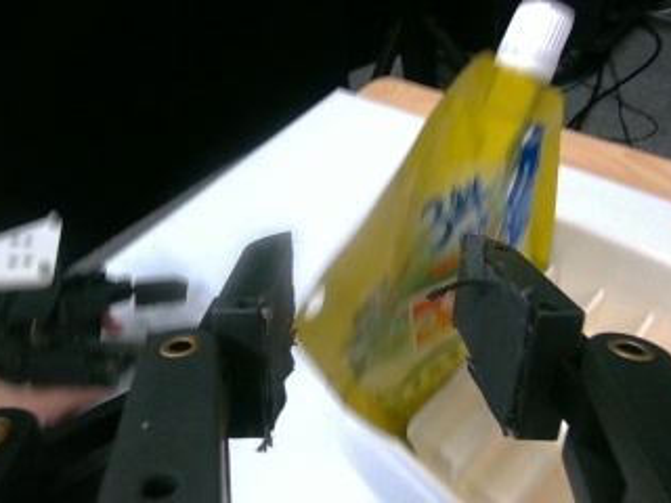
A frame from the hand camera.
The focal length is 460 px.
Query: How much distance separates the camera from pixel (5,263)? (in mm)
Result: About 262 millimetres.
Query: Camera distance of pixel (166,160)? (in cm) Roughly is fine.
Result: About 120 centimetres.
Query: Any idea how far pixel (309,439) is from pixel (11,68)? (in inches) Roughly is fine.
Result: About 38 inches.
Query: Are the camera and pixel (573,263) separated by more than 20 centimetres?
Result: Yes.
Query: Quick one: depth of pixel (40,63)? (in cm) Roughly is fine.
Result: About 91 centimetres.
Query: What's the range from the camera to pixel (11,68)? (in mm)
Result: About 879 millimetres.
